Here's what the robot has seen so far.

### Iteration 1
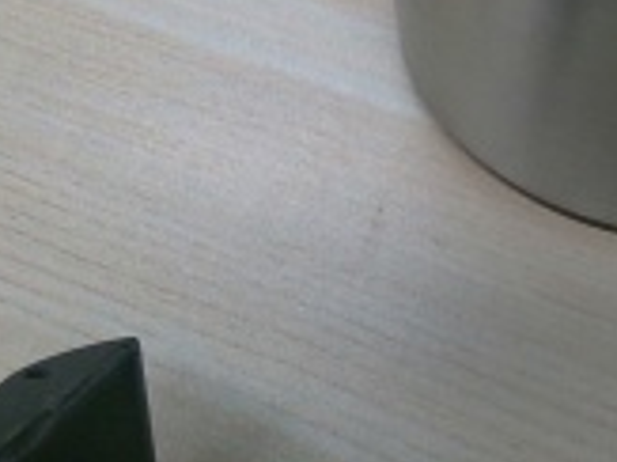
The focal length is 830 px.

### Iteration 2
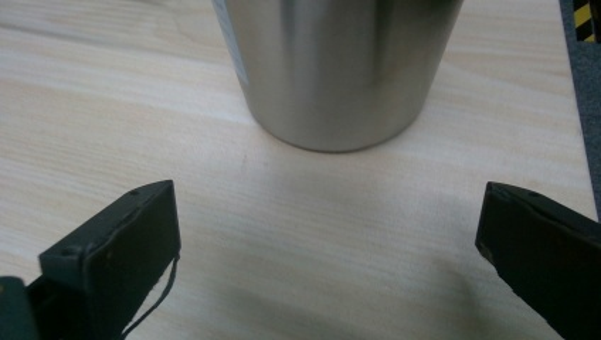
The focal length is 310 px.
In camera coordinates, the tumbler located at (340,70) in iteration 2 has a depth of 9 centimeters.
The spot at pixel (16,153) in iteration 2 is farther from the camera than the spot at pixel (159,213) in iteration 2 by 7 centimeters.
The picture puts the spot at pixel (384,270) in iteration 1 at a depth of 11 centimeters.
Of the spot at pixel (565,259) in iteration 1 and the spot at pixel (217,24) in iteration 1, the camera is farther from the spot at pixel (217,24) in iteration 1.
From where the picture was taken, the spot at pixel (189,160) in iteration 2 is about 13 centimeters away.
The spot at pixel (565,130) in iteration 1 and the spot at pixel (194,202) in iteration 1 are 5 centimeters apart.
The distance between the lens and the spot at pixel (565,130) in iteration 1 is 10 centimeters.
